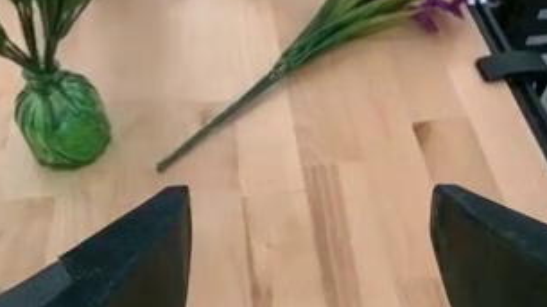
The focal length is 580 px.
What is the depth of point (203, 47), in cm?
53.8
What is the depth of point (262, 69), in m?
0.515
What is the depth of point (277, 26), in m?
0.553
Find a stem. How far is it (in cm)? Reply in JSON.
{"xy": [278, 70], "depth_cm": 50.4}
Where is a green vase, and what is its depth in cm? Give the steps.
Location: (60, 112)
Opposite edges: (62, 72), (62, 167)
Size in the image = 167 - 72 = 95 px
Real size ≈ 7.4 cm
Depth = focal length · real size / size in the image = 580 · 7.4 / 95 = 45.2 cm
